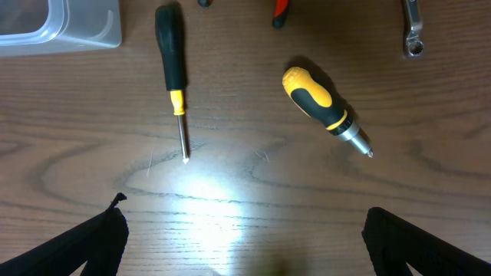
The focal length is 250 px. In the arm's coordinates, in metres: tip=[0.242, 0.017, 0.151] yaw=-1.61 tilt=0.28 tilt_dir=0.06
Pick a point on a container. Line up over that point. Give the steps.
Container: pixel (47, 26)
Where the gripper would land: (248, 147)
Offset right in the picture: about -0.122 m
Offset up in the picture: about 0.092 m
Picture right, in the arm's axes = (cos(yaw), sin(yaw)) = (cos(-1.61), sin(-1.61)) = (-0.039, -0.999)
Picture up, in the arm's axes = (-sin(yaw), cos(yaw)) = (0.999, -0.039)
Move = offset right * picture right + offset up * picture up = -0.122 * (-0.039, -0.999) + 0.092 * (0.999, -0.039) = (0.097, 0.118) m
New position = tip + move = (0.242, 0.017) + (0.097, 0.118) = (0.339, 0.135) m
Length of the move = sqrt(0.097^2 + 0.118^2) = 0.153 m
Lined up already (within 0.02 m)? 0.153 >= 0.02, so no
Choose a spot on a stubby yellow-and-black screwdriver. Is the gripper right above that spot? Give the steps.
Stubby yellow-and-black screwdriver: pixel (309, 95)
Where the gripper would land: (248, 147)
Offset right in the picture: about 0.053 m
Offset up in the picture: about 0.053 m
Picture right, in the arm's axes = (cos(yaw), sin(yaw)) = (cos(-1.61), sin(-1.61)) = (-0.039, -0.999)
Picture up, in the arm's axes = (-sin(yaw), cos(yaw)) = (0.999, -0.039)
Move = offset right * picture right + offset up * picture up = 0.053 * (-0.039, -0.999) + 0.053 * (0.999, -0.039) = (0.051, -0.055) m
New position = tip + move = (0.242, 0.017) + (0.051, -0.055) = (0.293, -0.038) m
Length of the move = sqrt(0.051^2 + (-0.055)^2) = 0.075 m
Lined up (within 0.02 m)? 0.075 >= 0.02, so no
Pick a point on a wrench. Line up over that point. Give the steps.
Wrench: pixel (413, 43)
Where the gripper would land: (248, 147)
Offset right in the picture: about 0.151 m
Offset up in the picture: about 0.101 m
Picture right, in the arm's axes = (cos(yaw), sin(yaw)) = (cos(-1.61), sin(-1.61)) = (-0.039, -0.999)
Picture up, in the arm's axes = (-sin(yaw), cos(yaw)) = (0.999, -0.039)
Move = offset right * picture right + offset up * picture up = 0.151 * (-0.039, -0.999) + 0.101 * (0.999, -0.039) = (0.095, -0.155) m
New position = tip + move = (0.242, 0.017) + (0.095, -0.155) = (0.337, -0.138) m
Length of the move = sqrt(0.095^2 + (-0.155)^2) = 0.182 m
Lined up already (within 0.02 m)? 0.182 >= 0.02, so no
